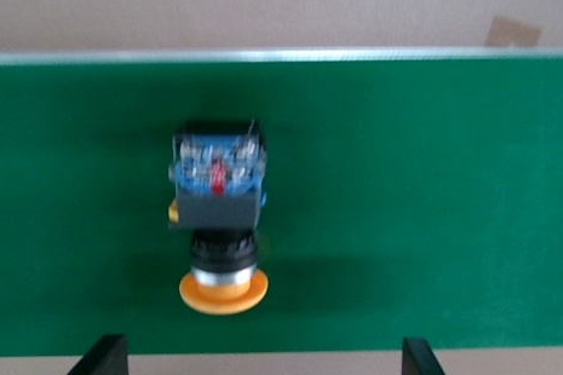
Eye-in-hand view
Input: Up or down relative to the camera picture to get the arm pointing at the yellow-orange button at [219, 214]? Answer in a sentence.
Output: For the fingers to point right at the yellow-orange button at [219, 214], the wrist-cam view says move up.
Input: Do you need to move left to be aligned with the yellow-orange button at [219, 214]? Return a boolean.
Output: True
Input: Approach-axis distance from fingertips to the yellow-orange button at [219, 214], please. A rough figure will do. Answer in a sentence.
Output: The remaining forward travel before the fingers are even with the yellow-orange button at [219, 214] is 2 cm.
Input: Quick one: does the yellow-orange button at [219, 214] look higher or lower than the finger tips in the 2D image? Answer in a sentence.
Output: The yellow-orange button at [219, 214] is higher in the 2D image.
